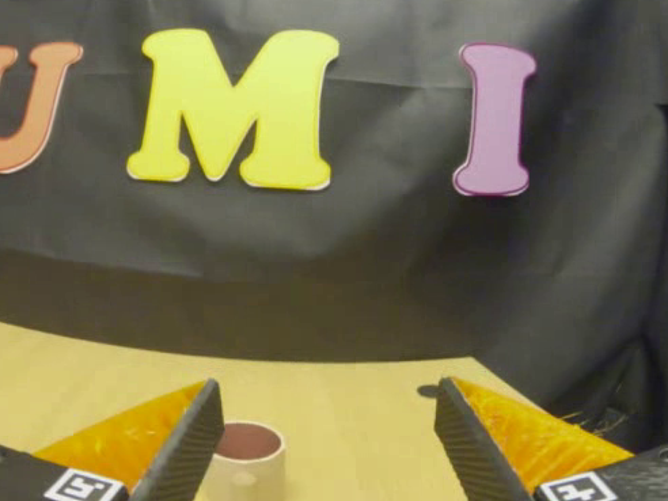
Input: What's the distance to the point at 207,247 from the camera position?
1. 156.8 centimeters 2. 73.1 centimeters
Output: 2.
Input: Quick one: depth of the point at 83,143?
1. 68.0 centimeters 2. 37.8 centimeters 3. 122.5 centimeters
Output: 1.
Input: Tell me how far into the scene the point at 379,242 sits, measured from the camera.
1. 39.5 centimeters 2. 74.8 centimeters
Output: 2.
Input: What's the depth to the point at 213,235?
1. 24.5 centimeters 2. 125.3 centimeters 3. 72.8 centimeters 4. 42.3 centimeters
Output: 3.
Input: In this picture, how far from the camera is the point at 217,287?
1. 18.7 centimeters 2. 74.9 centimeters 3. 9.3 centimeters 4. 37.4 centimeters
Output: 2.
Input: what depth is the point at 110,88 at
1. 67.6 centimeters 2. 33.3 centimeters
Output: 1.
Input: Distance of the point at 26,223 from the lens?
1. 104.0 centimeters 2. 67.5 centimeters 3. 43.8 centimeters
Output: 2.
